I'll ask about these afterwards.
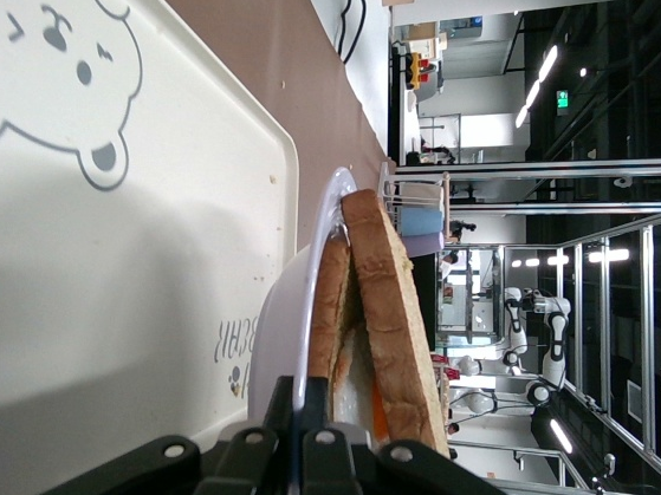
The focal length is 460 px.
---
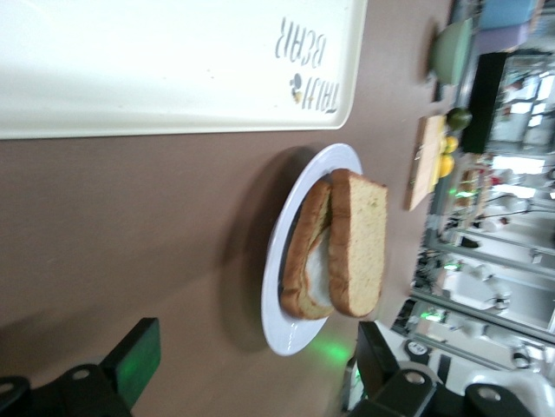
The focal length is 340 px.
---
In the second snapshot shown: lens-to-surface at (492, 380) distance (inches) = 26
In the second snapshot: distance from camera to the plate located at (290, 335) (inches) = 13
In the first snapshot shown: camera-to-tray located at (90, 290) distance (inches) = 8
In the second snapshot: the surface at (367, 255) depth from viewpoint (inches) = 14
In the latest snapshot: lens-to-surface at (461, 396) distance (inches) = 4
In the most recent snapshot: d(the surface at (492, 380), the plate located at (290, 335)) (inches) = 23
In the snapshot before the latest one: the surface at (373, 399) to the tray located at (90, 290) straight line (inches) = 6
